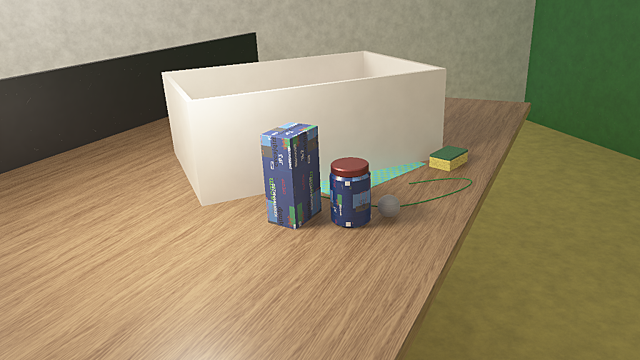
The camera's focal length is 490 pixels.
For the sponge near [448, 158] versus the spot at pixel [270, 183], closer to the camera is the spot at pixel [270, 183].
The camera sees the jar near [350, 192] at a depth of 87.0 cm.
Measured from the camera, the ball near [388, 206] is 91.3 cm away.
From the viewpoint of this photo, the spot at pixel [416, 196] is 102.2 cm away.
